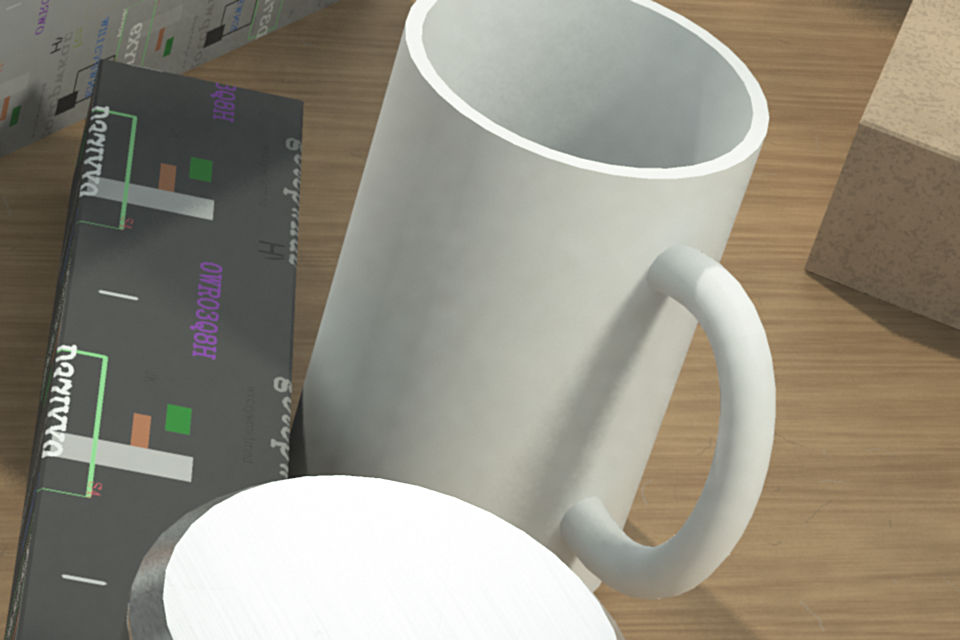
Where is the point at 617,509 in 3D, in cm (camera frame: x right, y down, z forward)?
(2.7, 3.7, 63.9)

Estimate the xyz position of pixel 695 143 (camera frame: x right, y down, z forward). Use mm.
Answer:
(42, -34, 634)

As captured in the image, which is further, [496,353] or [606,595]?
[606,595]

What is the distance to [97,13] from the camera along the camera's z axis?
0.727 metres

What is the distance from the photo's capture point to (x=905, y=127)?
2.469ft

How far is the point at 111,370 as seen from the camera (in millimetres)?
616

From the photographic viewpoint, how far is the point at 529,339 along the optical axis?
1.962ft

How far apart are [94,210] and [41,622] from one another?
127mm

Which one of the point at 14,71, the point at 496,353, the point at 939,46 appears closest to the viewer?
the point at 496,353

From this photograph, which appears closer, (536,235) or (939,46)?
(536,235)

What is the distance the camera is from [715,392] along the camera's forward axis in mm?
724

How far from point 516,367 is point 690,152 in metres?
0.063

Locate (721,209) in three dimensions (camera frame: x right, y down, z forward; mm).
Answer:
(44, -20, 598)

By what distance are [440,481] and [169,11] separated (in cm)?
18.0

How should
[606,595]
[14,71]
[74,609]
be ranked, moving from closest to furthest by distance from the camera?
[74,609] < [606,595] < [14,71]

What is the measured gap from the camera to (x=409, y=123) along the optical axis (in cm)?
59.4

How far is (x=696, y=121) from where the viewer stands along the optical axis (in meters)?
0.632

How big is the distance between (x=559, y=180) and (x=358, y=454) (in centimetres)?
7.8

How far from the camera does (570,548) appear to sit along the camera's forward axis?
0.628 m

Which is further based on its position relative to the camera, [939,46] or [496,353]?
[939,46]

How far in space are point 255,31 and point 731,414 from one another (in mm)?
247

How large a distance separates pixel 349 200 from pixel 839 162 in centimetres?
14.0

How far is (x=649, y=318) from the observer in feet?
1.978
